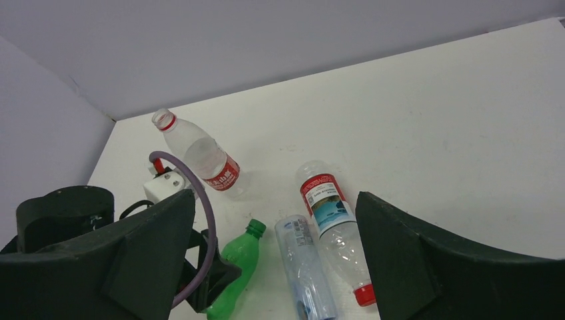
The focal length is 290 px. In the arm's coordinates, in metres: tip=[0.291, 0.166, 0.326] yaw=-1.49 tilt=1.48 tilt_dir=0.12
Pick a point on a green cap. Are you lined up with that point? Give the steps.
Green cap: at (256, 226)
Where the gripper would land if it went straight down: (360, 290)
Gap right in the image ≈ -0.155 m
Gap up in the image ≈ 0.110 m
Image right, in the arm's axes = (cos(yaw), sin(yaw)) = (cos(-1.49), sin(-1.49)) = (0.081, -0.997)
Image up, in the arm's axes = (-sin(yaw), cos(yaw)) = (0.997, 0.081)
Move = gap right * image right + gap up * image up = -0.155 * (0.081, -0.997) + 0.110 * (0.997, 0.081) = (0.097, 0.163) m
Goal = tip + move = (0.291, 0.166) + (0.097, 0.163) = (0.388, 0.329) m
Length of the move = sqrt(0.097^2 + 0.163^2) = 0.190 m
Lined up (within 0.02 m)? 0.190 >= 0.02, so no
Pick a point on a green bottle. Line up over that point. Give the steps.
Green bottle: at (240, 253)
Where the gripper would land if it went straight down: (360, 290)
Gap right in the image ≈ -0.171 m
Gap up in the image ≈ 0.063 m
Image right, in the arm's axes = (cos(yaw), sin(yaw)) = (cos(-1.49), sin(-1.49)) = (0.081, -0.997)
Image up, in the arm's axes = (-sin(yaw), cos(yaw)) = (0.997, 0.081)
Move = gap right * image right + gap up * image up = -0.171 * (0.081, -0.997) + 0.063 * (0.997, 0.081) = (0.049, 0.176) m
Goal = tip + move = (0.291, 0.166) + (0.049, 0.176) = (0.340, 0.342) m
Length of the move = sqrt(0.049^2 + 0.176^2) = 0.183 m
Lined up to begin with (within 0.02 m)? 0.183 >= 0.02, so no
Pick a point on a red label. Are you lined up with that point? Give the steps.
Red label: at (222, 181)
Where the gripper would land if it went straight down: (360, 290)
Gap right in the image ≈ -0.208 m
Gap up in the image ≈ 0.189 m
Image right, in the arm's axes = (cos(yaw), sin(yaw)) = (cos(-1.49), sin(-1.49)) = (0.081, -0.997)
Image up, in the arm's axes = (-sin(yaw), cos(yaw)) = (0.997, 0.081)
Move = gap right * image right + gap up * image up = -0.208 * (0.081, -0.997) + 0.189 * (0.997, 0.081) = (0.172, 0.223) m
Goal = tip + move = (0.291, 0.166) + (0.172, 0.223) = (0.463, 0.389) m
Length of the move = sqrt(0.172^2 + 0.223^2) = 0.282 m
Lined up (within 0.02 m)? 0.282 >= 0.02, so no
